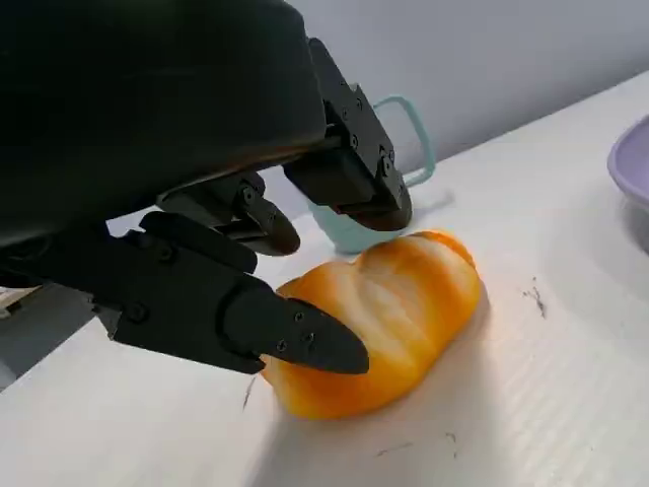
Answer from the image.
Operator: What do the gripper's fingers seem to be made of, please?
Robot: Black plastic or metal
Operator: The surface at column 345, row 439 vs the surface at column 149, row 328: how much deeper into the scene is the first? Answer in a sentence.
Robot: The difference in camera distance, the surface at column 345, row 439 minus the surface at column 149, row 328, is 58 mm.
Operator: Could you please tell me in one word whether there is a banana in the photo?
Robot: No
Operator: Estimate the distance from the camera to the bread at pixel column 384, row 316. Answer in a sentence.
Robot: The bread at pixel column 384, row 316 is at a depth of 138 mm.
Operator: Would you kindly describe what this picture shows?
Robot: A black robotic gripper is positioned over a golden-brown bread roll on a white surface, with a pale teal mug behind it and the edge of a purple dish at the right.
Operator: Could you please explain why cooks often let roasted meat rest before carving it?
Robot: Resting the meat helps it hold on to its juices when it is cut.
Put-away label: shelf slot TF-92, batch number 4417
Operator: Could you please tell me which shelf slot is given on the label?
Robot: The shelf slot given on the label is TF-92.
